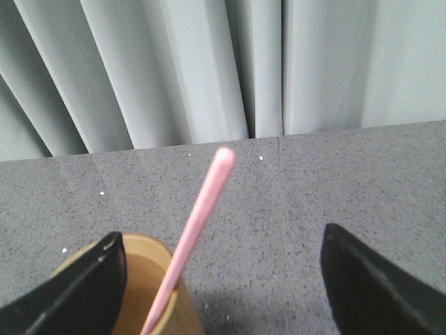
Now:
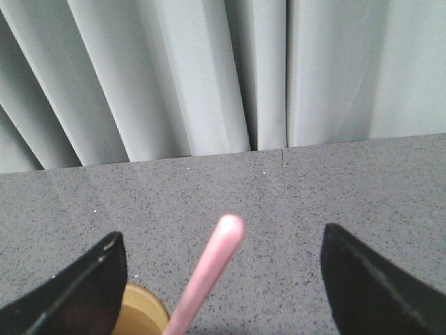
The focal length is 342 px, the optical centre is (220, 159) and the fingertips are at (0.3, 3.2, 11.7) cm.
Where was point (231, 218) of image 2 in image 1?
[226, 150]
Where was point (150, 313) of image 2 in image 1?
[158, 259]
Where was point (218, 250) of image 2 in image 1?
[213, 181]
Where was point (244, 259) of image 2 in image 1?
[241, 234]
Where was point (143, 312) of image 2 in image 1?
[151, 259]
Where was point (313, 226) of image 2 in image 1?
[306, 204]
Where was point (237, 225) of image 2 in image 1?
[231, 154]
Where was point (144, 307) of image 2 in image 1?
[153, 255]
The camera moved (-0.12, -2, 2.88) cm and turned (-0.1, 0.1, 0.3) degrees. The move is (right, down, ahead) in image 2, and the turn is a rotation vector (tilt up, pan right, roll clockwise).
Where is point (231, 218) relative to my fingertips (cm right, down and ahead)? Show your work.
In image 1: (226, 150)
Lens distortion: small
Without the rotation = (226, 150) rotated by (0.1, -0.1, -0.3) degrees = (225, 149)
Shift in y = 149 - 218 = -69 px
Pixels from centre = 149 - 159 = -10 px
Depth = (focal length × move down - pixels from centre × move ahead) / shift = (342 × (-2) - (-10) × 2.88) / (-69) = (-684 - (-28.8)) / (-69) = -655.2 / (-69) = 9.5 cm
Right of the camera = (x - centre x) × depth / focal length = (231 - 220) × 9.5 / 342 = 0.3 cm
Down from the camera = (y - centre y) × depth / focal length = (218 - 159) × 9.5 / 342 = 1.6 cm
Offset = (right, down, depth) - fingertips = (0.3, 1.6, 9.5) - (0.3, 3.2, 11.7) = (0.0, -1.6, -2.2) cm
Between the fingers? no
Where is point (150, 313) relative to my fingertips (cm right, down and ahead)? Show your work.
In image 1: (158, 259)
Lens distortion: small
Without the rotation = (158, 259) rotated by (0.1, -0.1, -0.3) degrees = (158, 259)
Shift in y = 259 - 313 = -54 px
Pixels from centre = 259 - 159 = 100 px
Depth = (focal length × move down - pixels from centre × move ahead) / shift = (342 × (-2) - 100 × 2.88) / (-54) = (-684 - 288) / (-54) = -972 / (-54) = 18.0 cm
Right of the camera = (x - centre x) × depth / focal length = (150 - 220) × 18.0 / 342 = -3.7 cm
Down from the camera = (y - centre y) × depth / focal length = (313 - 159) × 18.0 / 342 = 8.1 cm
Offset = (right, down, depth) - fingertips = (-3.7, 8.1, 18.0) - (0.3, 3.2, 11.7) = (-4.0, 4.9, 6.3) cm
Between the fingers? no
